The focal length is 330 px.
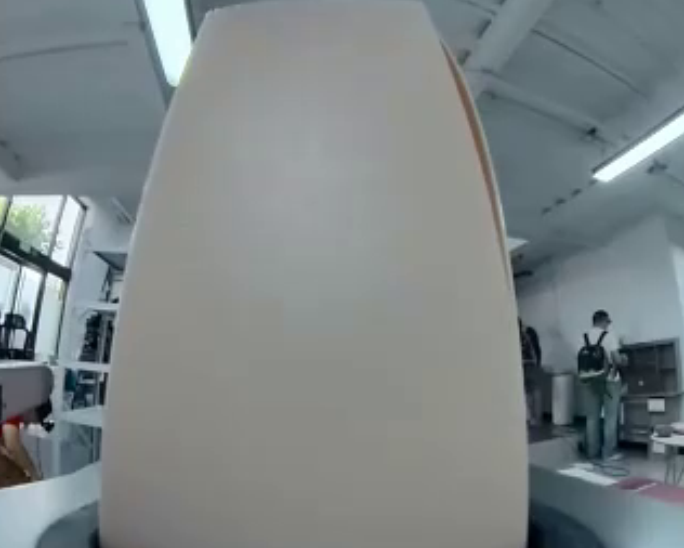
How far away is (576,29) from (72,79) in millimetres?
3281

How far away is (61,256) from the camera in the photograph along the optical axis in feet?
20.772

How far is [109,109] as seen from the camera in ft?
6.714

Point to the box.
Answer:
[319,308]

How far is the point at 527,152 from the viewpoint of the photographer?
2.635 metres

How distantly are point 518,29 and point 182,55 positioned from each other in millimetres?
1709

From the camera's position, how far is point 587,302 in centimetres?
408.9

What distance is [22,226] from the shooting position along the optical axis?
199.35 inches

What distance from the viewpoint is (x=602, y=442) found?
118.23 inches

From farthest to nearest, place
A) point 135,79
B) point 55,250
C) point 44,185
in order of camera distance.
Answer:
point 55,250 → point 44,185 → point 135,79

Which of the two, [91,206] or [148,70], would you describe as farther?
[91,206]

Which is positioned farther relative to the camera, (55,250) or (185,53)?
(55,250)

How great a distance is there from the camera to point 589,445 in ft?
9.918

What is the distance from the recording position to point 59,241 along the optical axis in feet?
20.426

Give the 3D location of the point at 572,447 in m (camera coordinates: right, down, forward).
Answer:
(2.631, 1.909, 3.023)

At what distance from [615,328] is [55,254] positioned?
10717mm

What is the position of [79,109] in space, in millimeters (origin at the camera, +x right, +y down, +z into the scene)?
(-2034, -1328, 1968)

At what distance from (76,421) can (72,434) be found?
832 millimetres
